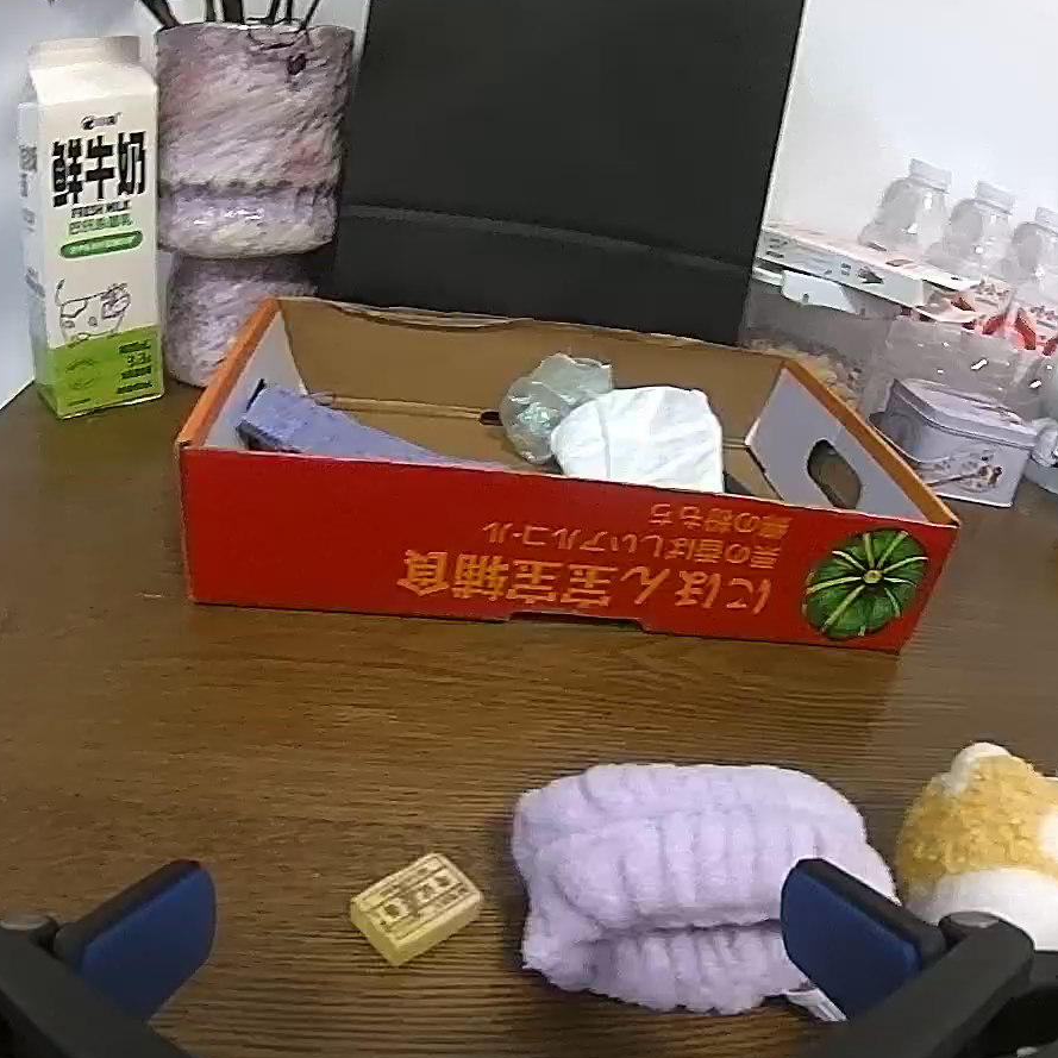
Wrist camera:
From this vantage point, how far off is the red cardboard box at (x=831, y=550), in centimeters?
approximately 35 cm
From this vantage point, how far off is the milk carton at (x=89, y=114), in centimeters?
approximately 39 cm
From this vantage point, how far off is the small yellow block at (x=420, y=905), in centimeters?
approximately 23 cm
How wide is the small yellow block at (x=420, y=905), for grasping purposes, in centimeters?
approximately 2 cm
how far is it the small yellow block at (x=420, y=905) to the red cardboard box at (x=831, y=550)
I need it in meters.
approximately 0.23 m
